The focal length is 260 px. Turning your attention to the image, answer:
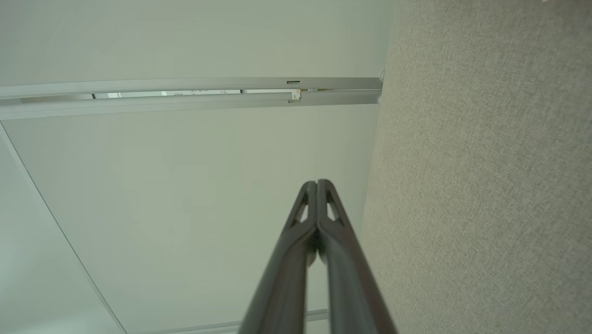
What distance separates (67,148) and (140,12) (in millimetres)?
362

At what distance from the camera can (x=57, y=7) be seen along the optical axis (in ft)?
1.70

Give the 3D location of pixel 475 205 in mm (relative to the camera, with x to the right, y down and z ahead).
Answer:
(153, 33, 211)

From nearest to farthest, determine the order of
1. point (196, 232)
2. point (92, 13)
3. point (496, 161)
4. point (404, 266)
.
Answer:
1. point (496, 161)
2. point (404, 266)
3. point (92, 13)
4. point (196, 232)

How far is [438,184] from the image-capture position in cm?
26.6

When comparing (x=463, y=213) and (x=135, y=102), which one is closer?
(x=463, y=213)

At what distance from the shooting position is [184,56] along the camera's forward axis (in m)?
0.57

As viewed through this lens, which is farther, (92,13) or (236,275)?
(236,275)

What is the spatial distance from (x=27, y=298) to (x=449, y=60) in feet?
4.18

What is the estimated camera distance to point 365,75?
23.93 inches

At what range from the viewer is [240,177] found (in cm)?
68.6

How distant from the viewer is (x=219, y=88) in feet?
1.92

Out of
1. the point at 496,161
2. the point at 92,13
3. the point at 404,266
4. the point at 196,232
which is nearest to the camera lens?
the point at 496,161

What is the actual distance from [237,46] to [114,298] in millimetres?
869

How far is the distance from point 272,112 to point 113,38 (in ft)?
1.20

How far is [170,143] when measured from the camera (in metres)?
0.63

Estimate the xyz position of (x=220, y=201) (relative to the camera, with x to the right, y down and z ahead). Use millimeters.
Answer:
(-204, 94, 710)

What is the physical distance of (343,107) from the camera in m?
0.62

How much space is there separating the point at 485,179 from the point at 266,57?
0.51 metres

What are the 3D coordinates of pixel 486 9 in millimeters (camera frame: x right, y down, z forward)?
(150, -125, 191)

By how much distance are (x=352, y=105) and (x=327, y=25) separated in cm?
18.6

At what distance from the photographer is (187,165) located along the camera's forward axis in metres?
0.66

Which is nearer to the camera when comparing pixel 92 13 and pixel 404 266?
pixel 404 266
